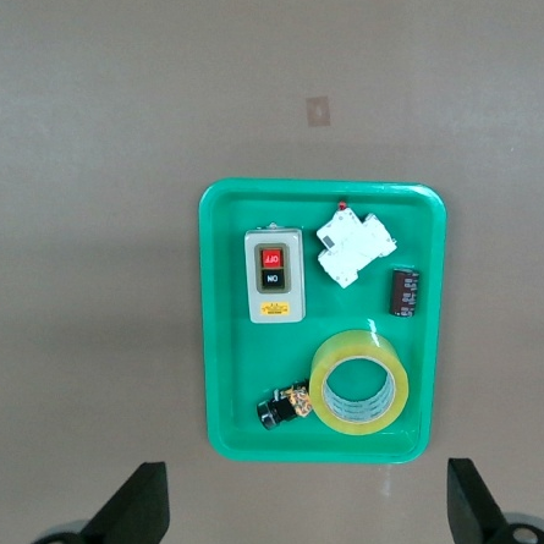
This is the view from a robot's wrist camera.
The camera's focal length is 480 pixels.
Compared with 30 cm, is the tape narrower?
Yes

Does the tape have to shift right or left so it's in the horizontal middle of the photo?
left

